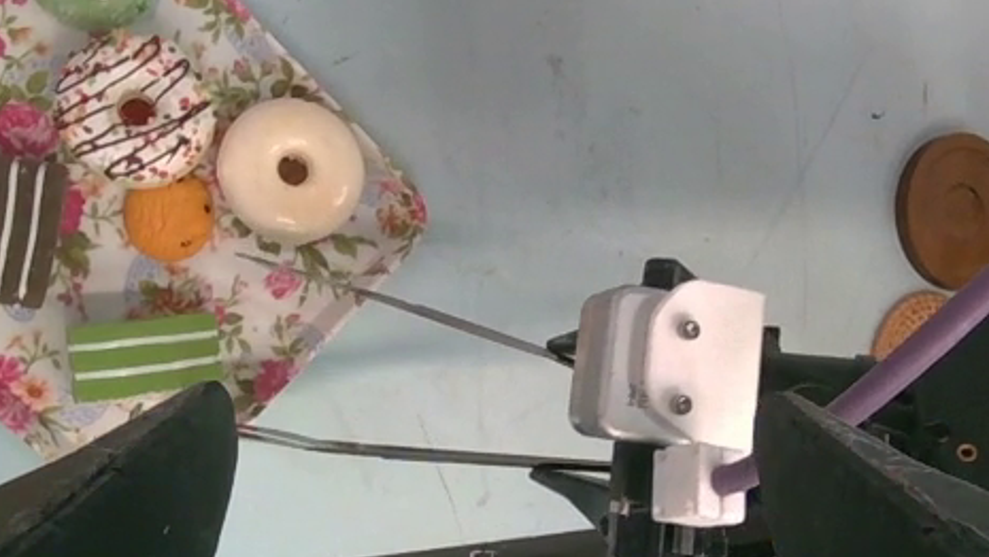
- What advance is still needed to bring the fingertips level with the white doughnut near (x=292, y=158)?
- 0.254 meters
- Lateral shift needed to align the end effector with the white doughnut near (x=292, y=158)?
- left 0.098 meters
